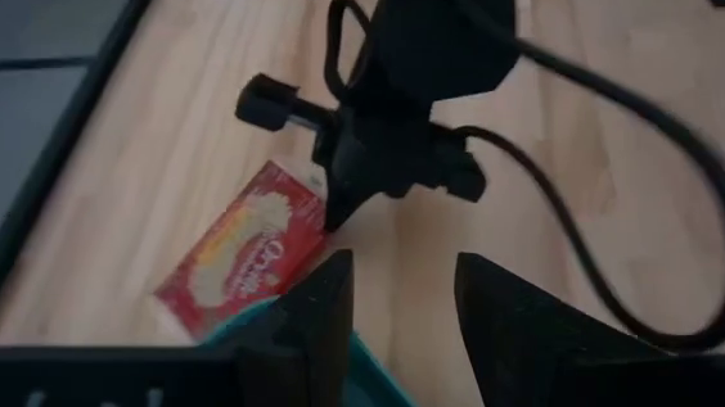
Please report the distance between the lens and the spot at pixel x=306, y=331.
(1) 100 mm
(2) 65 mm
(2) 65 mm
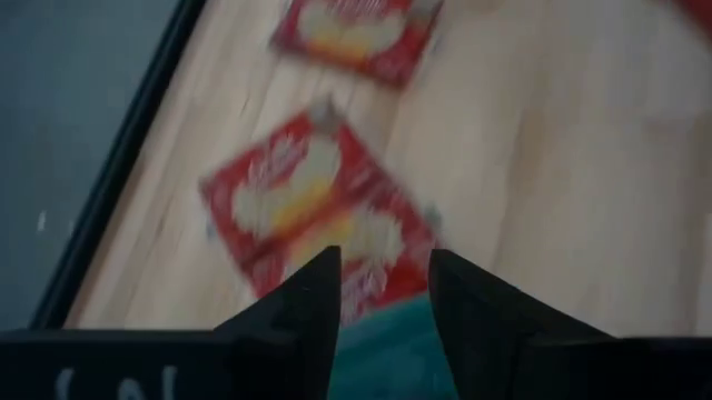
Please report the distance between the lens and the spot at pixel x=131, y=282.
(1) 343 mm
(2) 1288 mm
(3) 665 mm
(1) 343 mm
